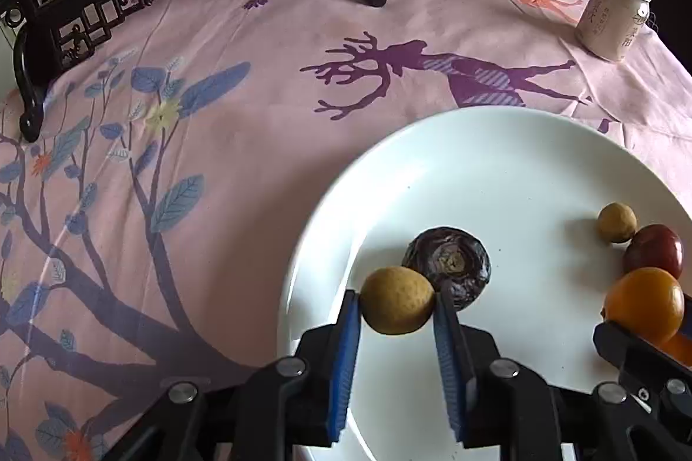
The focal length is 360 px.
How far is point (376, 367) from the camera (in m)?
0.15
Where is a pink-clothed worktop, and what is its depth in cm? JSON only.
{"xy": [208, 164], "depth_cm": 20.0}
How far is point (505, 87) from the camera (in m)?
0.26
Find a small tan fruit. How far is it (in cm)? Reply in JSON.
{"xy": [397, 308], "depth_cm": 11.0}
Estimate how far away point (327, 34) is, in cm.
27.8
